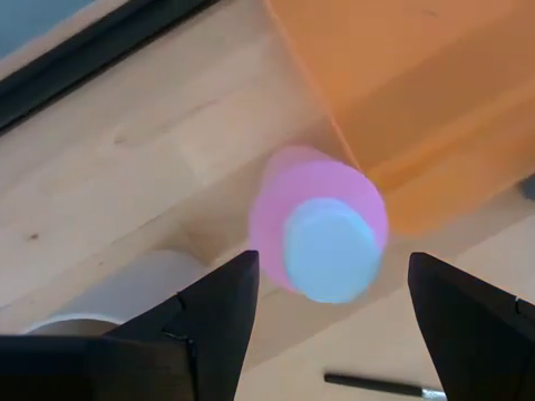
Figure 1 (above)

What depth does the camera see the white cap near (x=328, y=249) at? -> 4 in
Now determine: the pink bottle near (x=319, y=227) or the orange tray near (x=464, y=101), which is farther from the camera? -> the orange tray
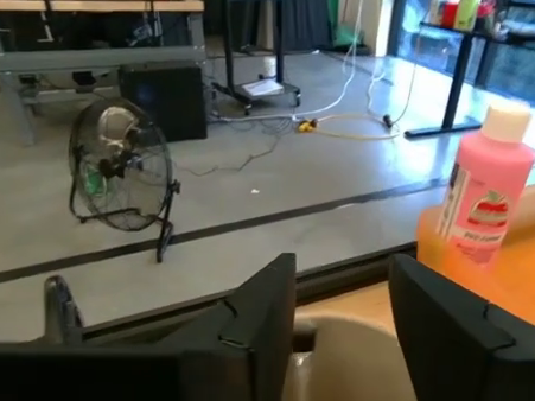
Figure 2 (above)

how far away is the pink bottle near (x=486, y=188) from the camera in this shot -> 10 in
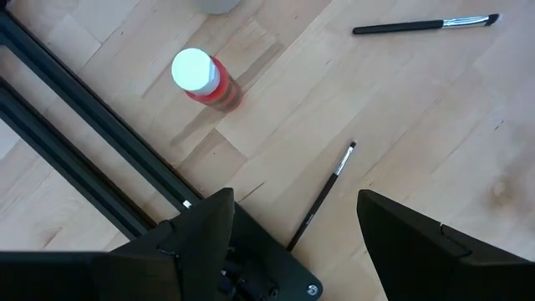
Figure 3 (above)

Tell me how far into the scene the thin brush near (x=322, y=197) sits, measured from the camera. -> 11 in
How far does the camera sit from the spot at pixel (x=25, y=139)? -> 10 in
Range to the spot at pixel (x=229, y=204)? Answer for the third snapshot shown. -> 4 in
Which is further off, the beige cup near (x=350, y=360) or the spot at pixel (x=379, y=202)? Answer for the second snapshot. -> the spot at pixel (x=379, y=202)
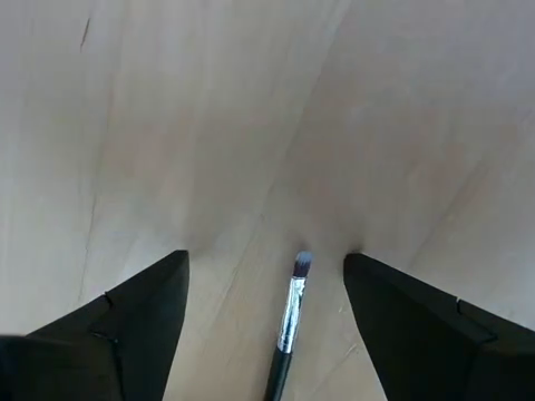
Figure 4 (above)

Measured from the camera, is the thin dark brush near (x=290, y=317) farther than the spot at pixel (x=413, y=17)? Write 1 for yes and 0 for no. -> 1
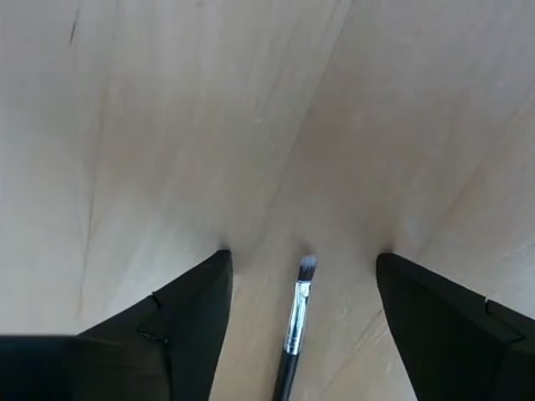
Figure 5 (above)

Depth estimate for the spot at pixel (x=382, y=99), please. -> 3 in
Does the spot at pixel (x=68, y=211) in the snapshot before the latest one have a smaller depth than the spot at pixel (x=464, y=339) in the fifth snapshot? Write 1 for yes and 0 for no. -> 0
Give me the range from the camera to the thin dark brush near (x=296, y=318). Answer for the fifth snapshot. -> 4 in
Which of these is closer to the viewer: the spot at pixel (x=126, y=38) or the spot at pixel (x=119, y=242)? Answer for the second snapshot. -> the spot at pixel (x=119, y=242)
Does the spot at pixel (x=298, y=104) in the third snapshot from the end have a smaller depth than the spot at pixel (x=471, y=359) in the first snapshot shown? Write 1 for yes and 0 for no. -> 0
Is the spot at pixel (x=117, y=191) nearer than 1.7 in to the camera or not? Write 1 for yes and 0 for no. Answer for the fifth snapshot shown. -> 0
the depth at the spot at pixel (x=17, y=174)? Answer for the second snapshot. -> 90 in
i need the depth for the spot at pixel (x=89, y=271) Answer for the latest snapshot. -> 4 in
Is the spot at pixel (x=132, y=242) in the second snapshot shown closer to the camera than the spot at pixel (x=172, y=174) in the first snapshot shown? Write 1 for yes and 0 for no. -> 0
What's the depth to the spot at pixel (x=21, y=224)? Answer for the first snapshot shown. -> 11 in
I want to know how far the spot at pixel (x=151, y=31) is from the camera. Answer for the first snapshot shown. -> 9 in
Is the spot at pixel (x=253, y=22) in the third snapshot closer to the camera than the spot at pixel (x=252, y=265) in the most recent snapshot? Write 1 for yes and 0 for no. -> 0
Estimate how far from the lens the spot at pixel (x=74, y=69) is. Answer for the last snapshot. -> 3 in
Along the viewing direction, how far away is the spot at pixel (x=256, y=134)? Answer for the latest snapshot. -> 3 in
